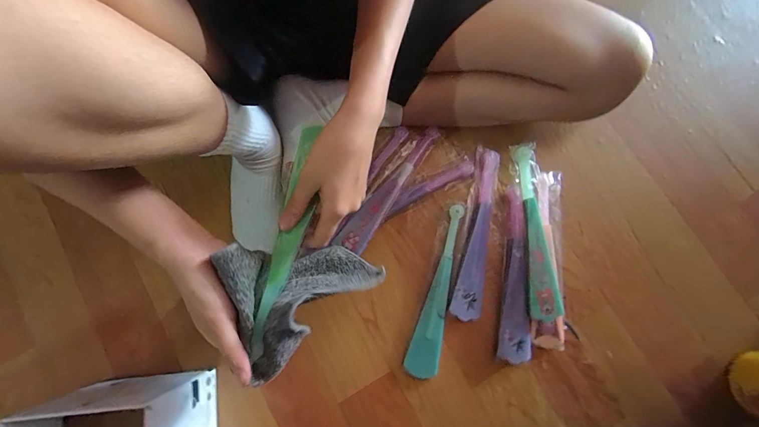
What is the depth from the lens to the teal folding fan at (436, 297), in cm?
44.9
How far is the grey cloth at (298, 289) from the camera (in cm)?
31.9
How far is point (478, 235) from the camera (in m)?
0.453
